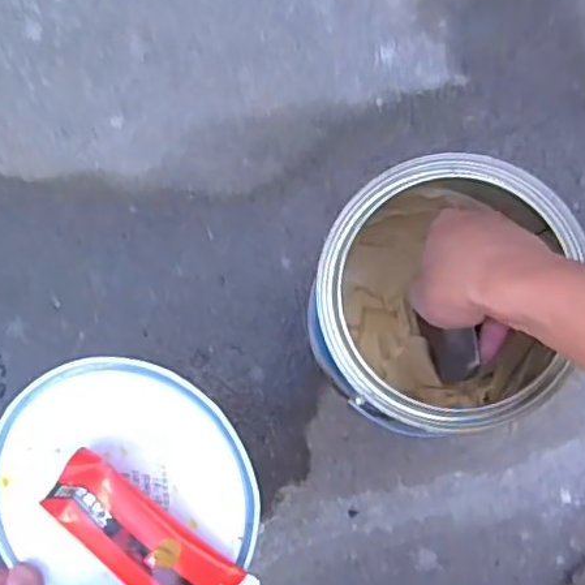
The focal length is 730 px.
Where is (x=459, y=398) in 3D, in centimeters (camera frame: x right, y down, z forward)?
(12.1, 7.6, 52.2)

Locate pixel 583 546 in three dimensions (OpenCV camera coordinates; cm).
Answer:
(22.4, 19.6, 54.9)

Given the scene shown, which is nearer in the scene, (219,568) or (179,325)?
(219,568)

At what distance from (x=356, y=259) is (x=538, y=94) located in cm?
19.8

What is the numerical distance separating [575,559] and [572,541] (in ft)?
0.044

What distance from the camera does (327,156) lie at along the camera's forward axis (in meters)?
0.582

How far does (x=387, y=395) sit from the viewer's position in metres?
0.419

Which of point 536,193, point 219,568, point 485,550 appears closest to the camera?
point 219,568

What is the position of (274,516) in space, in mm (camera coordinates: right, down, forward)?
(-14, 171, 549)

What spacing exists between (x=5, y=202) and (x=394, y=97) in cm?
31.2

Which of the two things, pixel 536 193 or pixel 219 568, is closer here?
pixel 219 568

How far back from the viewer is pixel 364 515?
55.2 centimetres

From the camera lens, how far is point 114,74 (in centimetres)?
57.9

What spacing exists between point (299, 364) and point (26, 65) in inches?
12.26

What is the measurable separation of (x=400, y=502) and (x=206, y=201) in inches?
10.91

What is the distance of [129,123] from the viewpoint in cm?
57.7

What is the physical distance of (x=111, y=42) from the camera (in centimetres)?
57.9

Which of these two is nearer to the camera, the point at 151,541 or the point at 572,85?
the point at 151,541

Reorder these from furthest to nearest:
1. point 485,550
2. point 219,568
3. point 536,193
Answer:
point 485,550
point 536,193
point 219,568

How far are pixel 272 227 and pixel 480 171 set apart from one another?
19.2 centimetres

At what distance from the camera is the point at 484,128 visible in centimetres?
58.0

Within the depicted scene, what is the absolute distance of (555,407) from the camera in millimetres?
562

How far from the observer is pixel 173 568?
367mm
